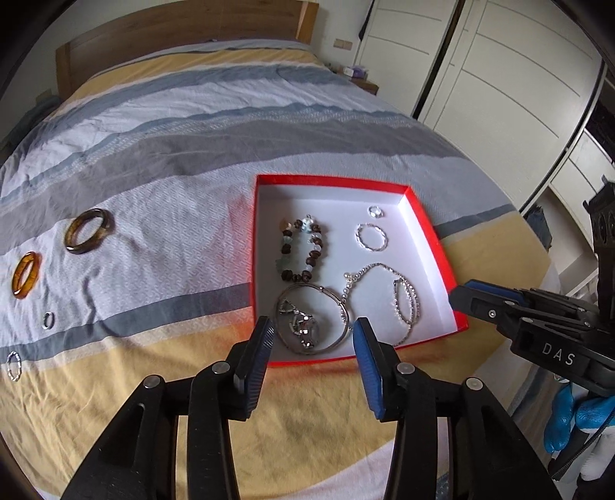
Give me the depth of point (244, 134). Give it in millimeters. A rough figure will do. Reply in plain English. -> 369 millimeters or so.
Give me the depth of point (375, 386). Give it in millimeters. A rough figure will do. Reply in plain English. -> 70 millimeters or so.
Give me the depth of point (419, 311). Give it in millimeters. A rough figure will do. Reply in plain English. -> 240 millimeters or so.
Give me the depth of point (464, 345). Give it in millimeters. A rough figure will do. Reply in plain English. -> 218 millimeters or so.
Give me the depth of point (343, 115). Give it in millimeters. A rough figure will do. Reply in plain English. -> 503 millimeters or so.
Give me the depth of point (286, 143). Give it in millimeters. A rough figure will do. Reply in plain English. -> 367 millimeters or so.
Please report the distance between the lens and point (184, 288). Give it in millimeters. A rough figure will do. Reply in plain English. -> 196 millimeters from the camera.
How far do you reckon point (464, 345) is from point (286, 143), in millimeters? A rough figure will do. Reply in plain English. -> Somewhere around 398 millimeters.
